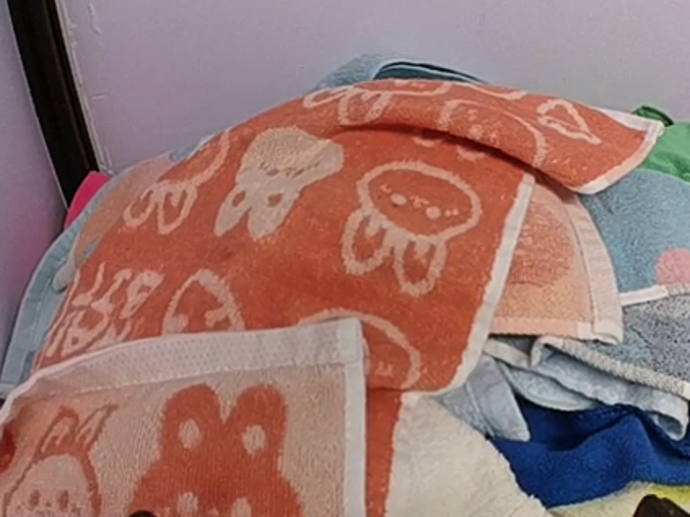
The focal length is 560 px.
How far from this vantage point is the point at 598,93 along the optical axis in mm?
459

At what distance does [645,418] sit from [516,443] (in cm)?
5.4

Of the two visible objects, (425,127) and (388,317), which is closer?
(388,317)

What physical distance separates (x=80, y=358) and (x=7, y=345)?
0.645ft

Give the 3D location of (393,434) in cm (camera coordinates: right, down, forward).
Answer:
(1.4, 5.5, 16.6)

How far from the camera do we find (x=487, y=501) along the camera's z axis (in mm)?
163

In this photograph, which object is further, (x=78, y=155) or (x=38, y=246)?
(x=78, y=155)

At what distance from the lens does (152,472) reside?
0.469ft

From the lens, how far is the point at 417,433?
175 mm

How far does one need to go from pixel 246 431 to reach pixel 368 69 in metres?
0.328

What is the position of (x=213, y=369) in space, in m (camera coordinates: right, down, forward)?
(-0.041, 0.035, 0.169)

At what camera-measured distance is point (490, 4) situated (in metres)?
0.410

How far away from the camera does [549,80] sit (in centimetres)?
45.0

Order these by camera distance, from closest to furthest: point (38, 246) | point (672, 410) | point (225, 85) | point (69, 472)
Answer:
1. point (69, 472)
2. point (672, 410)
3. point (38, 246)
4. point (225, 85)

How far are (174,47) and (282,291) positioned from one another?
0.304 metres

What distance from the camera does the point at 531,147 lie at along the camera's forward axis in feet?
0.732

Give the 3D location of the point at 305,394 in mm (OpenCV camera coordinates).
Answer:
(-12, 41, 164)

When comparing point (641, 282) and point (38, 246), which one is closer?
point (641, 282)

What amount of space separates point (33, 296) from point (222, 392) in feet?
0.801

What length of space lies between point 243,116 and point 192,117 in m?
0.043

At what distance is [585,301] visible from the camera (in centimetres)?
20.6

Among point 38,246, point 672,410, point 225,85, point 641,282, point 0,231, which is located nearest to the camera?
point 672,410

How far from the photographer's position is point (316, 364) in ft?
0.557
